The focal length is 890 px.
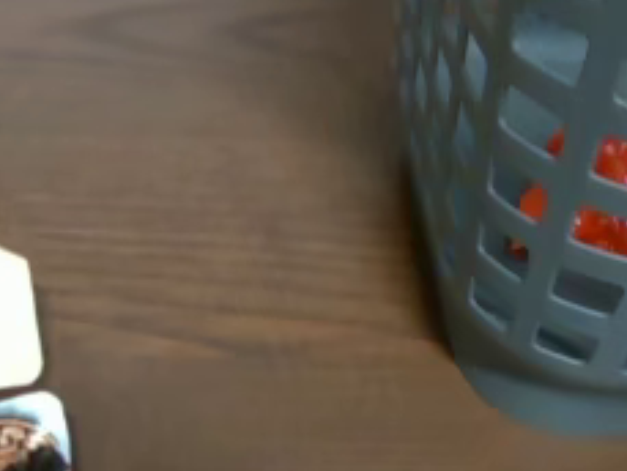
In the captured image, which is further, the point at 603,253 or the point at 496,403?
the point at 496,403

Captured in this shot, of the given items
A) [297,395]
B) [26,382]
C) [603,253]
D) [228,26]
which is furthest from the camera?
[228,26]

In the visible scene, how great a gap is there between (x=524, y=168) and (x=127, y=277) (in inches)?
6.78

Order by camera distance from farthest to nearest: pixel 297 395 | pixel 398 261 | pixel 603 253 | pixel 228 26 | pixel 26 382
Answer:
pixel 228 26
pixel 398 261
pixel 297 395
pixel 26 382
pixel 603 253

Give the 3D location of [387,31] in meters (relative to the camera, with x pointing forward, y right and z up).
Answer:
(0.535, 0.042, 0.119)

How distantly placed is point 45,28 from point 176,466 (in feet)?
1.00

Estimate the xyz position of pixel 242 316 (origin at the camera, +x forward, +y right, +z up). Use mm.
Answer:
(340, -28, -31)

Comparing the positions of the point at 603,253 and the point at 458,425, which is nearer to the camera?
the point at 603,253

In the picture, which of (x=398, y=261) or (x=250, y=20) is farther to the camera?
(x=250, y=20)

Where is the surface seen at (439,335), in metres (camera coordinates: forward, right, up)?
(0.343, 0.047, -0.038)

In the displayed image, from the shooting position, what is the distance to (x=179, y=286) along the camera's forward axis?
0.35m

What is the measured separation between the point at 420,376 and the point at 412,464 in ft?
0.13

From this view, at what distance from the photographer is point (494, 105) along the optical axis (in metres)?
0.24

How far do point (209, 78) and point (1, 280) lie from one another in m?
0.21

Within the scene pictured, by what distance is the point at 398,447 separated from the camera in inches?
11.81

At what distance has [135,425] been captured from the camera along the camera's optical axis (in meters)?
0.29

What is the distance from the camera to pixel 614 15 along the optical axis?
0.649 feet

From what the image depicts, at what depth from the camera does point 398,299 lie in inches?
14.02

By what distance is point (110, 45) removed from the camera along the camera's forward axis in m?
0.49

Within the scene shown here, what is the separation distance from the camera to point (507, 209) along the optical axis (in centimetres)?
25.2

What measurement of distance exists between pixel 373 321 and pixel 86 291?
0.11m

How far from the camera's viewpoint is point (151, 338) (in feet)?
1.07

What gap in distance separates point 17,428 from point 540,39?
18.2cm
